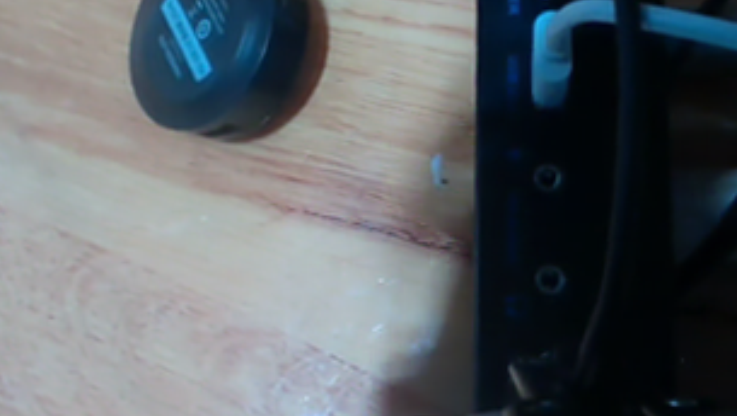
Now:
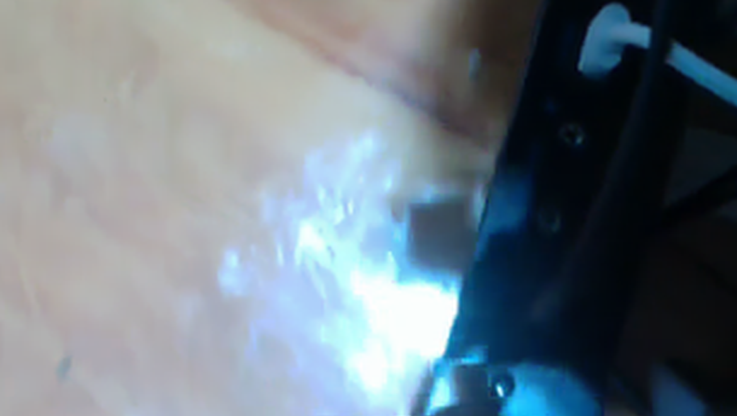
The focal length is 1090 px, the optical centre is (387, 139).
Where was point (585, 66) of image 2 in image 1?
[540, 90]
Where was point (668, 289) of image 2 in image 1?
[720, 360]
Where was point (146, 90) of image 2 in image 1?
[92, 295]
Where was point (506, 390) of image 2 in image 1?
out of view
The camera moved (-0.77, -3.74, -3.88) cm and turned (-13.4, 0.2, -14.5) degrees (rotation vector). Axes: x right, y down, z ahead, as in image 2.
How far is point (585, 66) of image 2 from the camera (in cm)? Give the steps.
Match in image 1: (540, 90)
Lens distortion: small
Without the rotation = (540, 90) rotated by (13.4, -0.2, 14.5) degrees = (582, -128)
Parallax in y = -128 - 66 = -194 px
Pixels from centre = -128 - 139 = -267 px
Depth = (focal length * move down - pixels from centre * move ahead) / parallax = (1090 * (-3.74) - (-267) * (-3.88)) / (-194) = (-4076.6 - 1035.96) / (-194) = -5112.56 / (-194) = 26.4 cm
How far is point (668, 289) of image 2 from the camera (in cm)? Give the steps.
Match in image 1: (720, 360)
Lens distortion: small
Without the rotation = (720, 360) rotated by (13.4, -0.2, 14.5) degrees = (674, 178)
Parallax in y = 178 - 289 = -111 px
Pixels from centre = 178 - 139 = 39 px
Depth = (focal length * move down - pixels from centre * move ahead) / parallax = (1090 * (-3.74) - 39 * (-3.88)) / (-111) = (-4076.6 - (-151.32)) / (-111) = -3925.28 / (-111) = 35.4 cm
